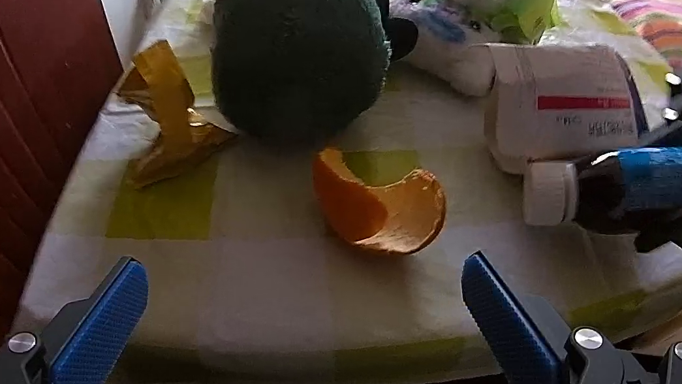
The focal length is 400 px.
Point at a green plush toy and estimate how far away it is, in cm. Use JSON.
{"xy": [299, 58], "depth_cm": 17.8}
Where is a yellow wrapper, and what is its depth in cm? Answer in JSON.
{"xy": [158, 85], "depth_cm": 17.8}
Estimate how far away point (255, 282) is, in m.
0.17
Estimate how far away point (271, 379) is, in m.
0.15
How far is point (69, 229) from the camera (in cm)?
18.5
